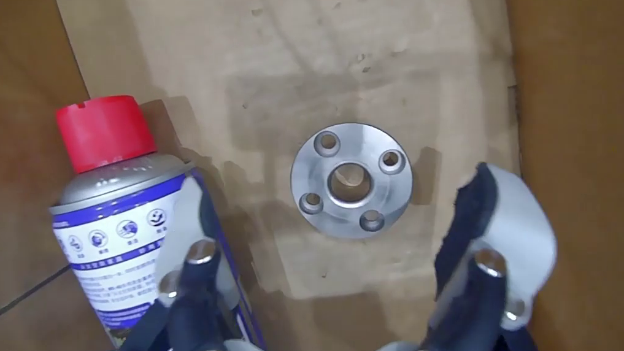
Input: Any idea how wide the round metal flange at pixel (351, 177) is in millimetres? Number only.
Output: 61
